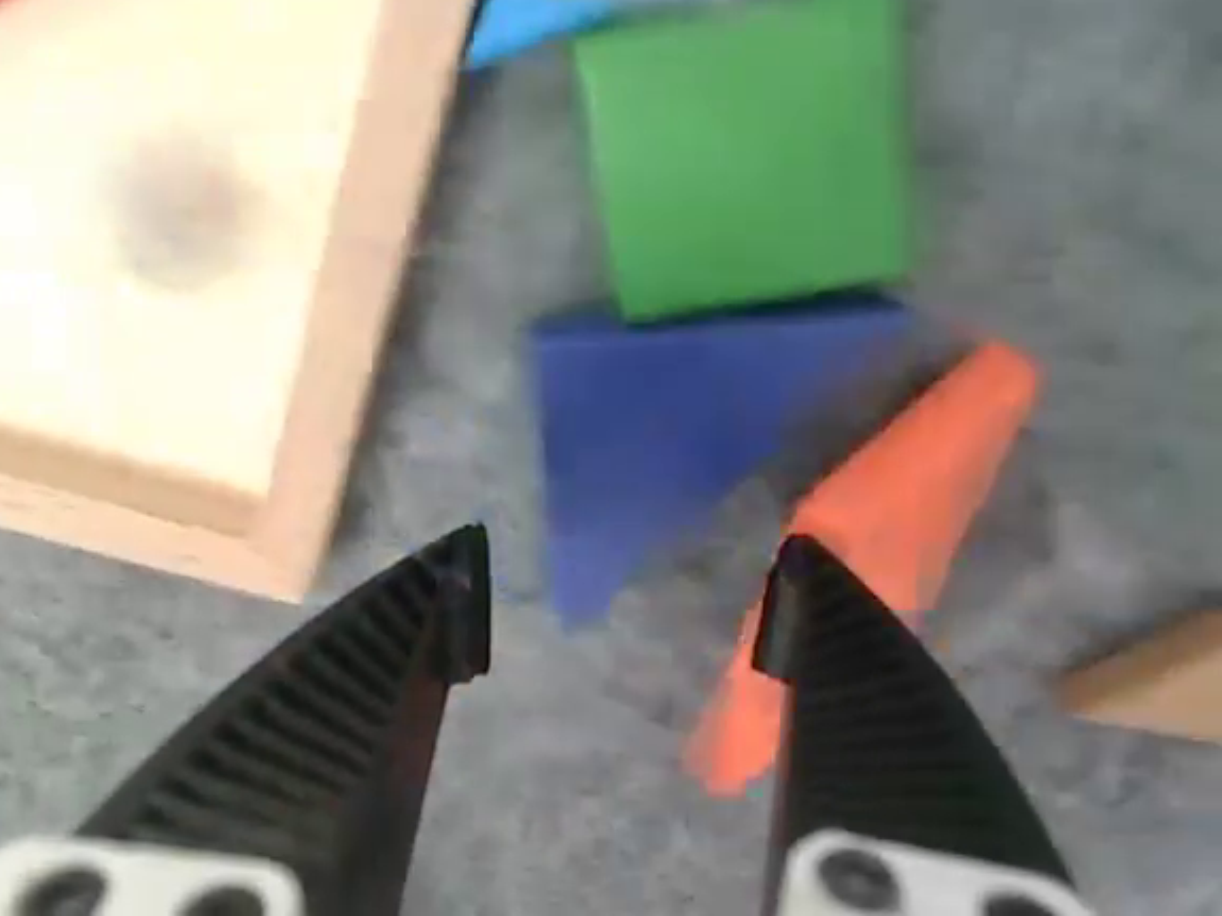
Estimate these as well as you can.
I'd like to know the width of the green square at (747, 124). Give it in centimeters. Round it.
4 centimeters

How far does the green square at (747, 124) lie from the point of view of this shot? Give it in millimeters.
113 millimeters

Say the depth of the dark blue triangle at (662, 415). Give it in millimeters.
129 millimeters

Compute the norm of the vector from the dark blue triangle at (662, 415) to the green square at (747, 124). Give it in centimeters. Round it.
4 centimeters

